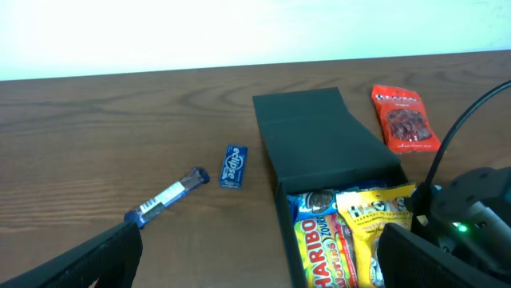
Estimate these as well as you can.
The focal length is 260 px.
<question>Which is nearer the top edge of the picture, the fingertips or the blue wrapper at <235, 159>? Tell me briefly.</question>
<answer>The blue wrapper at <235, 159> is closer to the top edge than the fingertips.</answer>
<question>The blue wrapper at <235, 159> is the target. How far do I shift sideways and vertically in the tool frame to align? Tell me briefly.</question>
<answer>Shift 0.041 meters to the left and 0.158 meters down.</answer>
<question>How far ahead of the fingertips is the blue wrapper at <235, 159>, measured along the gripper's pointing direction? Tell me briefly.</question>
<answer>Approx. 0.336 meters.</answer>
